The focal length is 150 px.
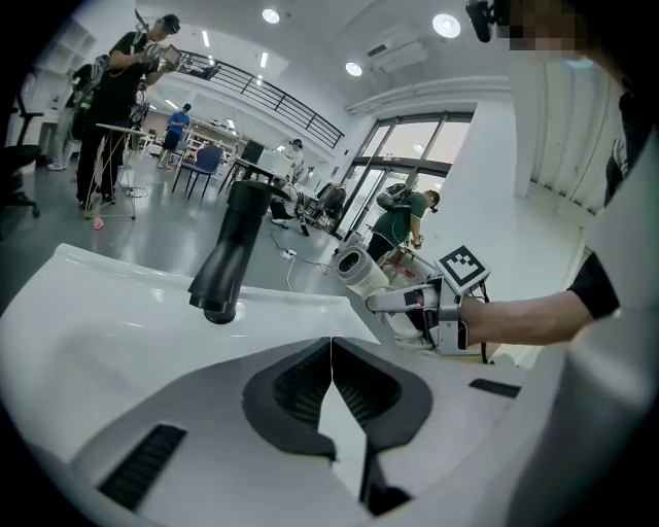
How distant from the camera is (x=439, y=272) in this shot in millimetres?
191

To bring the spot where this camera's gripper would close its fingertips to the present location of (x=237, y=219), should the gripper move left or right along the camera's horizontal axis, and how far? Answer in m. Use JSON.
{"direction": "left", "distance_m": 0.093}

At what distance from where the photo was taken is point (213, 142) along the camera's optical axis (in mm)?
4014

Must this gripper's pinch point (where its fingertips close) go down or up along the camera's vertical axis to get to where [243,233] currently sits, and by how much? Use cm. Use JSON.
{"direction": "up", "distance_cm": 8.2}

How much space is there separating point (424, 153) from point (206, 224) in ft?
13.82

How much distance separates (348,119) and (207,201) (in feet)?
18.84

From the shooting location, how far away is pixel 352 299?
5.284ft

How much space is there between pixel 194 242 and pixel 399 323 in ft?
4.63

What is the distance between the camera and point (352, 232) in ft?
8.34

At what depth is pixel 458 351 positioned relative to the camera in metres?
0.15

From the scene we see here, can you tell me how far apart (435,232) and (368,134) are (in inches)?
177.51

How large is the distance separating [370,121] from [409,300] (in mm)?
6405

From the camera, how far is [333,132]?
15.259ft

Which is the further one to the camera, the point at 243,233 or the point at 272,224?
the point at 272,224

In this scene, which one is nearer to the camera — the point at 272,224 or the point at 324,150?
the point at 272,224

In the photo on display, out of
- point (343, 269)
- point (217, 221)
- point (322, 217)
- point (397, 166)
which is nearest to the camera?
point (343, 269)

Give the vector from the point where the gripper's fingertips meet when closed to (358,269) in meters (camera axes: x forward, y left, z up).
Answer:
(0.134, -0.039, 0.043)

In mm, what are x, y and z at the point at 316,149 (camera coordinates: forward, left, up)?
(4744, 435, 3976)

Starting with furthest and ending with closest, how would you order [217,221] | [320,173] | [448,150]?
[320,173]
[448,150]
[217,221]

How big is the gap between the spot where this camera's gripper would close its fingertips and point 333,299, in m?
0.27

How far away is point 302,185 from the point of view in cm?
547.7

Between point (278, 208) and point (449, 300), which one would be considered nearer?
point (449, 300)

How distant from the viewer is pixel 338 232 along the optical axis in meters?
4.40

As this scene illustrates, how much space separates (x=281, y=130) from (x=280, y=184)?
3.36 metres

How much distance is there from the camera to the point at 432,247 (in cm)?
218.5

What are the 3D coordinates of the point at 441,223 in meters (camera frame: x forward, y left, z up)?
(2.126, -1.783, 0.622)

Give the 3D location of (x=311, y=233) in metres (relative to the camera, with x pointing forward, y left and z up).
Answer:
(3.313, 0.380, 0.645)
